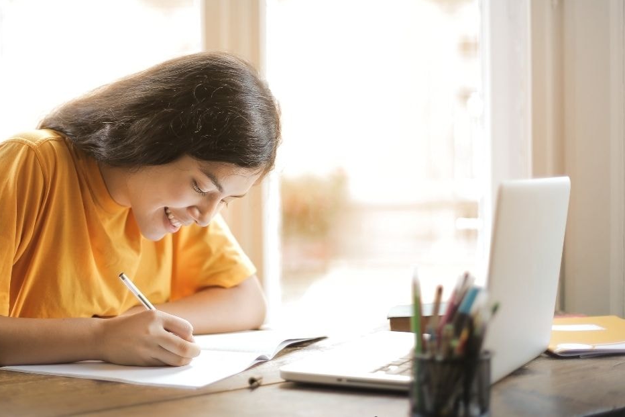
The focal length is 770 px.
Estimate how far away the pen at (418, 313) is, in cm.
77.7
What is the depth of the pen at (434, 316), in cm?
79.2
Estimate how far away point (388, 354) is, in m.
1.055
